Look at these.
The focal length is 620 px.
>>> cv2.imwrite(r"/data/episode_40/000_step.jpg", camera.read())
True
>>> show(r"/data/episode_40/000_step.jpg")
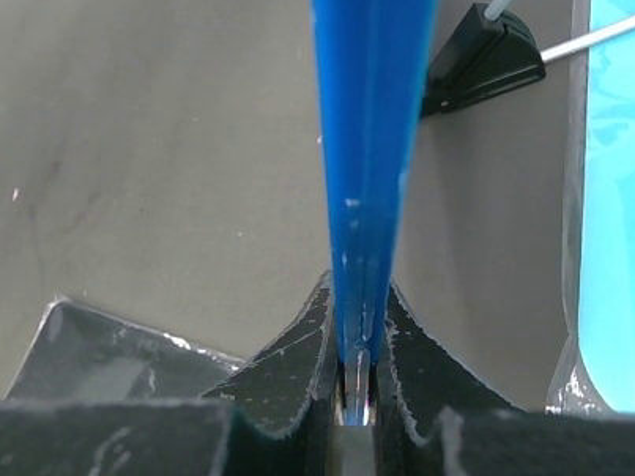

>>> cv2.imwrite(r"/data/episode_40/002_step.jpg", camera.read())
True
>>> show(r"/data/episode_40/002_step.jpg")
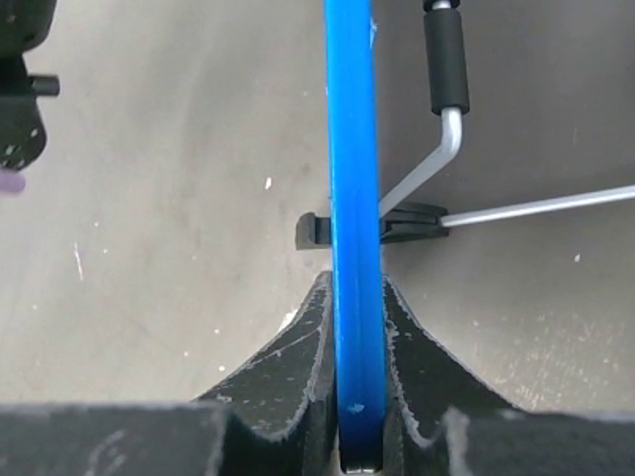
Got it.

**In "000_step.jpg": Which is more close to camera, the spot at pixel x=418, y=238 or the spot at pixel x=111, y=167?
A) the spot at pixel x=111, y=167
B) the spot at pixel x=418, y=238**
B) the spot at pixel x=418, y=238

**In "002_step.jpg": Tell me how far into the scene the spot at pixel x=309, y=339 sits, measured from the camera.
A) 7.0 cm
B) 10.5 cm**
B) 10.5 cm

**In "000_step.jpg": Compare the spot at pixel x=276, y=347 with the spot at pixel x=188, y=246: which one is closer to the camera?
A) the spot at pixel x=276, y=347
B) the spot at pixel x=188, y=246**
A) the spot at pixel x=276, y=347

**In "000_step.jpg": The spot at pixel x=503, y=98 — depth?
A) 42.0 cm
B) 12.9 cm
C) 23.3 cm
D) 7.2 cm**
C) 23.3 cm

